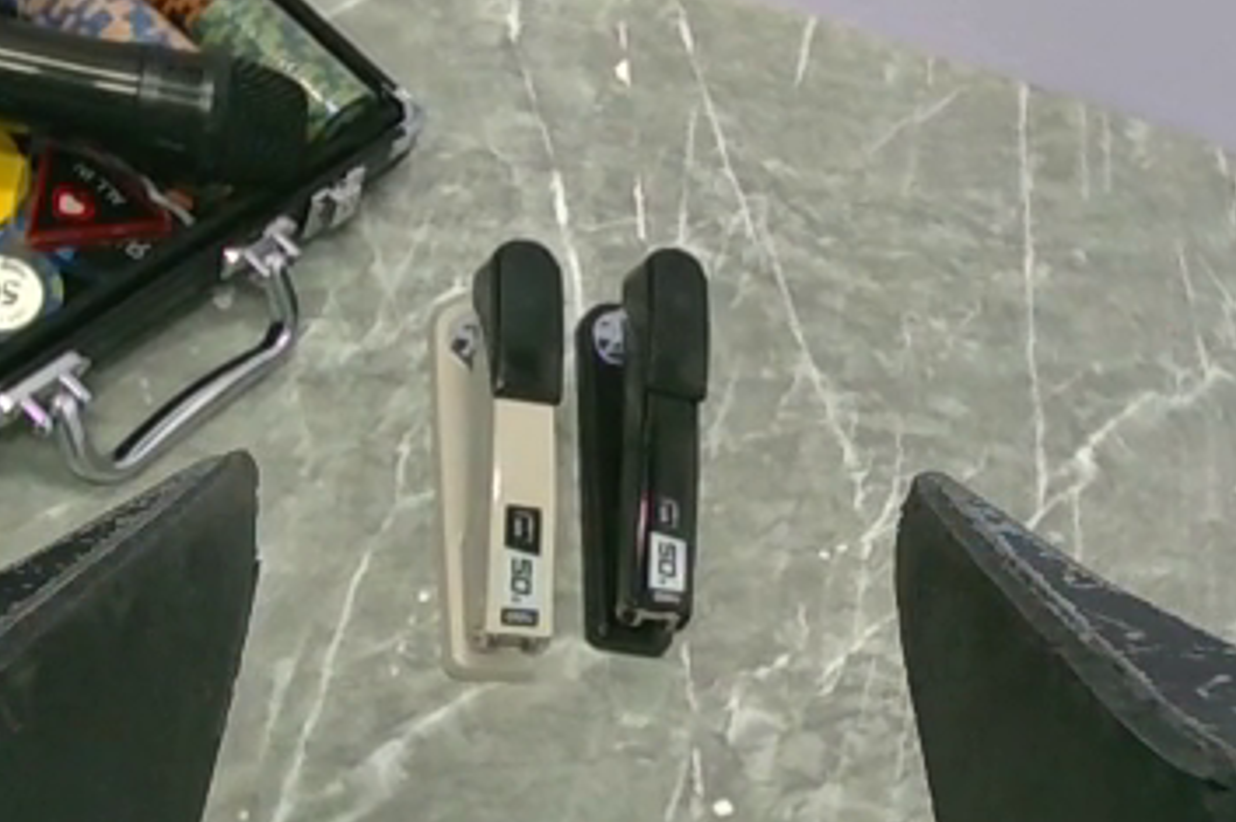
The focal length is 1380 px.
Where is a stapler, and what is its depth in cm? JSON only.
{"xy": [498, 341], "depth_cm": 47.9}
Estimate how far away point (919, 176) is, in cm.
73.3
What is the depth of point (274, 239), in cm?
49.2
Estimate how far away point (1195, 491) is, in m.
0.69
